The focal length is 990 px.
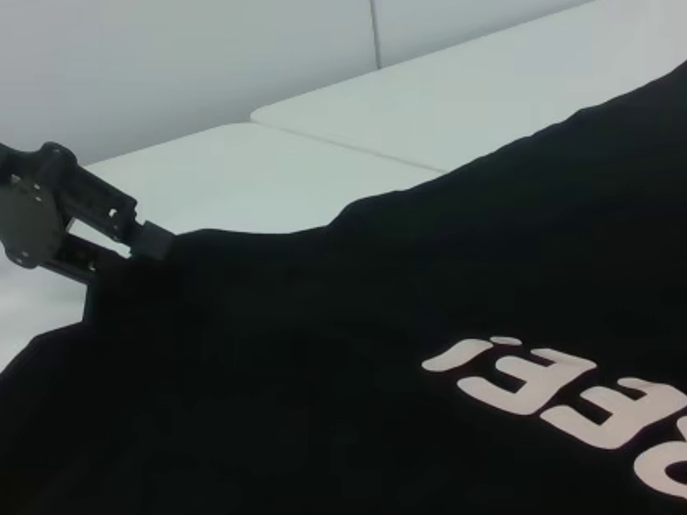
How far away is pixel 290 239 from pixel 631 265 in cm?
19.9

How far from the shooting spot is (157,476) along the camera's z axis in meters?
0.393

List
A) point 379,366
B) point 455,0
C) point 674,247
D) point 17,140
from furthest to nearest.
point 455,0, point 17,140, point 674,247, point 379,366

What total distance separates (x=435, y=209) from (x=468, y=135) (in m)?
0.160

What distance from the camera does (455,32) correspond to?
108.5 cm

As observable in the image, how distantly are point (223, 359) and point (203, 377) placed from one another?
16 millimetres

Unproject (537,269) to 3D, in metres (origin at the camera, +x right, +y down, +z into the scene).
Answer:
(0.100, 0.006, 0.525)

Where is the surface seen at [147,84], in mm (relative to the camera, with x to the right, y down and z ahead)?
(-183, -162, 920)

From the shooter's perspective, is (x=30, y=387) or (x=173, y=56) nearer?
(x=30, y=387)

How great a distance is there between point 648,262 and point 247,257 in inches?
8.63

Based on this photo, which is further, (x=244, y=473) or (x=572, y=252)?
(x=572, y=252)

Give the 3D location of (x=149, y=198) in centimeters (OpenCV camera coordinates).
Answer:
(-14.4, -4.4, 73.3)

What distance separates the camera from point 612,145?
691mm

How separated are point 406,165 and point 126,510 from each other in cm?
40.2

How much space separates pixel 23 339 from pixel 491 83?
0.516 metres

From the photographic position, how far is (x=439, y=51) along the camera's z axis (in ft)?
3.445

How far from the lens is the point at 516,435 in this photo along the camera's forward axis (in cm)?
38.9

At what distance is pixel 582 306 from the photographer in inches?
18.92

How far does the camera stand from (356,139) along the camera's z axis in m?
0.801

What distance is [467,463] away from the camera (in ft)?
1.235

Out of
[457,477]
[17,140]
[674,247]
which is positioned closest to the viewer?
[457,477]

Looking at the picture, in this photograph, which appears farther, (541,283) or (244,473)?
(541,283)

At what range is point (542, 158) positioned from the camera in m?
0.684
